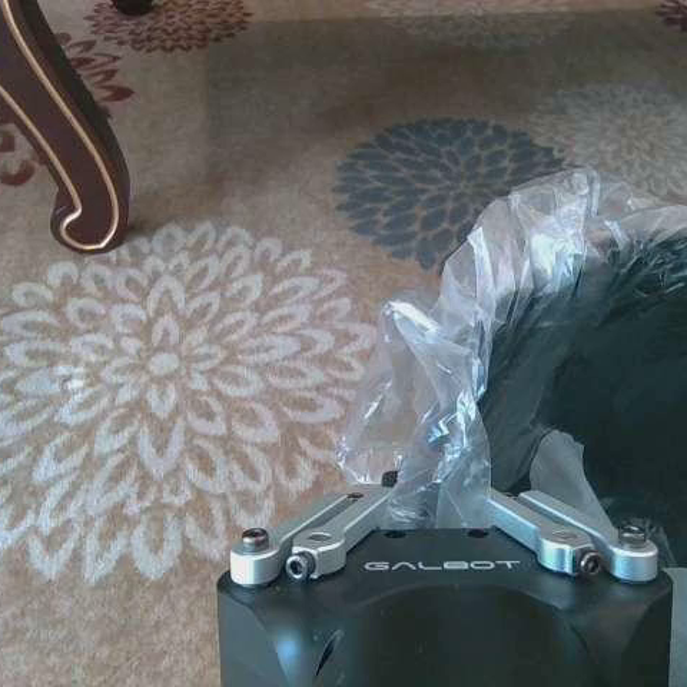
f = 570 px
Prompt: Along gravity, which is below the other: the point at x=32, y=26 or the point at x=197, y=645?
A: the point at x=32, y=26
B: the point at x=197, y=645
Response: B

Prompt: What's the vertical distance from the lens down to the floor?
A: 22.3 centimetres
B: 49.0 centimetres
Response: B

